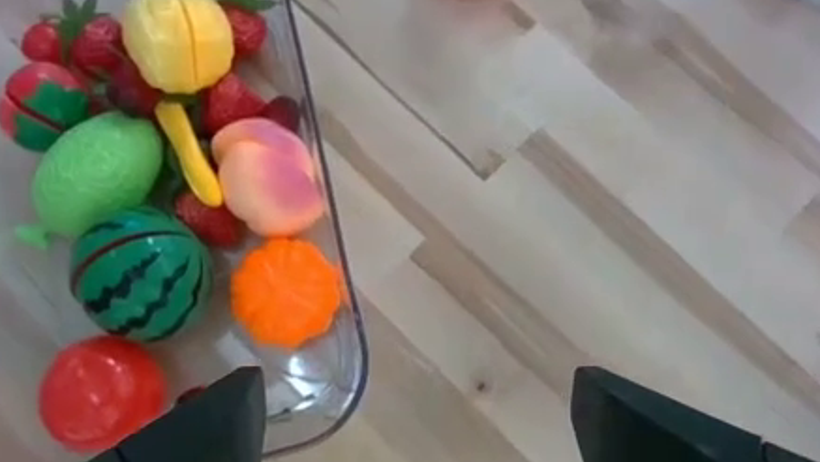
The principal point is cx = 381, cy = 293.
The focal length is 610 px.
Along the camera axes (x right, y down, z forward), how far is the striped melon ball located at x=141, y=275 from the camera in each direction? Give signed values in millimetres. (-100, -5, 258)
